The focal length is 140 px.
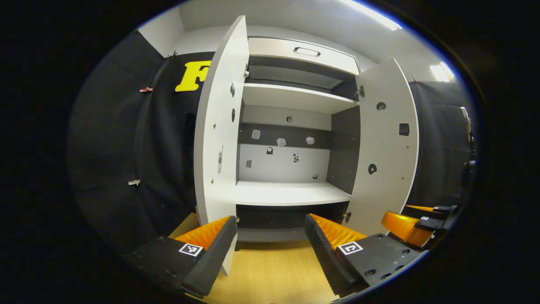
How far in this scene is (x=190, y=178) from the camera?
66.8 cm

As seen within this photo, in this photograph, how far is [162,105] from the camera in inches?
23.54

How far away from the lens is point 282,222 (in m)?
0.62

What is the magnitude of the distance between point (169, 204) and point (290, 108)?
38.27 inches

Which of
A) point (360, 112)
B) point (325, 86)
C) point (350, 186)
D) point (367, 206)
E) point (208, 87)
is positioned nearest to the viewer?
point (208, 87)

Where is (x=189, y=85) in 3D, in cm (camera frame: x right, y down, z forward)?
(-48.5, -45.7, 63.8)

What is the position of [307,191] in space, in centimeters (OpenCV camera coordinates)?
(16.6, 19.4, 56.5)

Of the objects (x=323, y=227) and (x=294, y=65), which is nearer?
(x=323, y=227)

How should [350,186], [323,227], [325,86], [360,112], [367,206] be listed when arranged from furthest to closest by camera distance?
[325,86] > [350,186] > [360,112] > [367,206] > [323,227]

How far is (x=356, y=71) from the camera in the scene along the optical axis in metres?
0.41

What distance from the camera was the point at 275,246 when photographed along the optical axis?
527 millimetres

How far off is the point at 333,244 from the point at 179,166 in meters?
0.81

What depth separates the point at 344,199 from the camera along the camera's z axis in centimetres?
46.8

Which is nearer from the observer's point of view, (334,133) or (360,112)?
(360,112)

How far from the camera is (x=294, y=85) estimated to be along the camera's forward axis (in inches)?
25.19

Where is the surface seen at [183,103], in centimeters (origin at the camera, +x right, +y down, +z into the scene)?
(-50.1, -32.1, 63.4)

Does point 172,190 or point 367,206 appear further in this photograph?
point 172,190

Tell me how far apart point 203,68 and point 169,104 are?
13.09 inches

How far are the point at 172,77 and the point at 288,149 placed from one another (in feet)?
2.99

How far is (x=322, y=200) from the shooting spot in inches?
18.27

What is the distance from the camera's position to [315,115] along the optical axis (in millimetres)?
692

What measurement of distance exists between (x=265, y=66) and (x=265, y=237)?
2.767 ft

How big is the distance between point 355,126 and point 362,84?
209 mm
